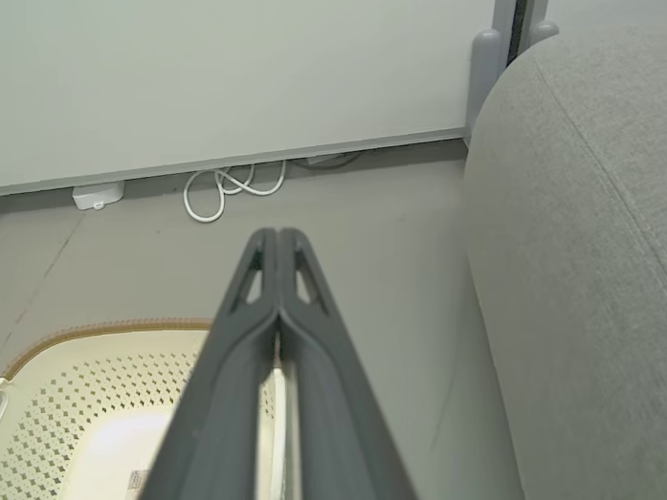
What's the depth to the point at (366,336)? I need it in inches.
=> 24.3 inches
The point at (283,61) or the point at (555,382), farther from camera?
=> the point at (283,61)
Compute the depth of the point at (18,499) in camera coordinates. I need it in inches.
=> 17.1 inches
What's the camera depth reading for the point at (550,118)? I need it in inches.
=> 14.0 inches
